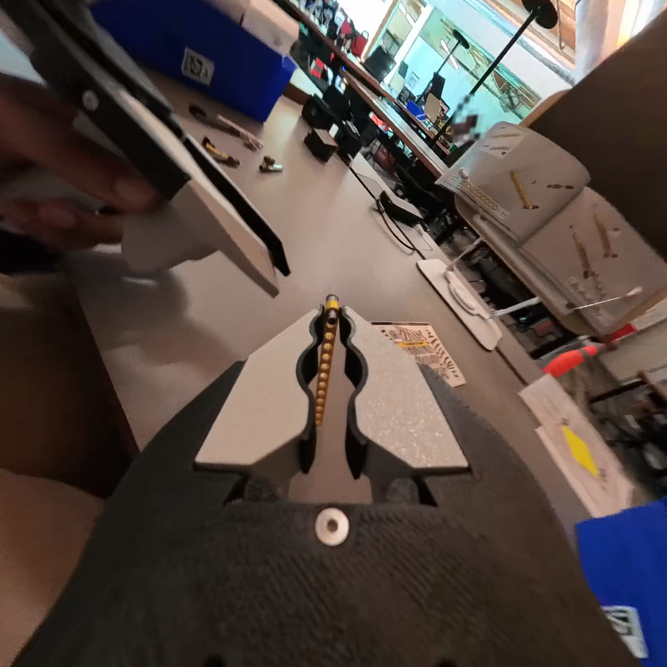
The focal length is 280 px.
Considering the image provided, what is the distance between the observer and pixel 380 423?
0.074 metres

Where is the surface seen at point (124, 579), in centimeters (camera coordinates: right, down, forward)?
(-3.3, 3.8, 4.4)

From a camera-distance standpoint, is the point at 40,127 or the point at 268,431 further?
the point at 40,127

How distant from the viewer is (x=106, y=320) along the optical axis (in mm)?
172

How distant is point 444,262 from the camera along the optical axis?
704 millimetres

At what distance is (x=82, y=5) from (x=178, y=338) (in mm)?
172

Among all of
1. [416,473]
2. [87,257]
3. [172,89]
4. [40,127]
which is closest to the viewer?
[416,473]

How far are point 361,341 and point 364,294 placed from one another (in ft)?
0.911

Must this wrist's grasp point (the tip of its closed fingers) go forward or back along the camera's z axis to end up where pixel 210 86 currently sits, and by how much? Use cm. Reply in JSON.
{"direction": "forward", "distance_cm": 28.1}

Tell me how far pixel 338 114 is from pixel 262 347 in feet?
2.682

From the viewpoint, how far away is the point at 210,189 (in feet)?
0.426

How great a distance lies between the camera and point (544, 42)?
15.852 ft

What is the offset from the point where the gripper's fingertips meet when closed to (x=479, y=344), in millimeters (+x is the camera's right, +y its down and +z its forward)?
(271, 35, 368)

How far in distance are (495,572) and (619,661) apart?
0.017 meters

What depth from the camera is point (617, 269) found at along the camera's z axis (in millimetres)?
413

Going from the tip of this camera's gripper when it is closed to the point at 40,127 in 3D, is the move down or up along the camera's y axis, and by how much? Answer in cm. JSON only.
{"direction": "up", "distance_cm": 7.0}

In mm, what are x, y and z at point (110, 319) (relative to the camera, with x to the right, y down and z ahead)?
(-138, -9, 174)

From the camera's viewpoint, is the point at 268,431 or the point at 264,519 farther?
the point at 268,431

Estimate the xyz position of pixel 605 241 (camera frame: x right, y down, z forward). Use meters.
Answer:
(0.399, -0.134, 0.411)

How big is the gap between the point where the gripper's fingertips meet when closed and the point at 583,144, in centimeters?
52.3

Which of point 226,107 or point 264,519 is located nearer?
point 264,519

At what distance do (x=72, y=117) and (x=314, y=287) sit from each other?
22.1cm

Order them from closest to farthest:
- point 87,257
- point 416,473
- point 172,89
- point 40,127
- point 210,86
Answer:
1. point 416,473
2. point 40,127
3. point 87,257
4. point 172,89
5. point 210,86

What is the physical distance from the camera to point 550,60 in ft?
15.801

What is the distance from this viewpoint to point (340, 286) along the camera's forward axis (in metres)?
0.352

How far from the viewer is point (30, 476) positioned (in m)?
0.140

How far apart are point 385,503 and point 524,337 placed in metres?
4.276
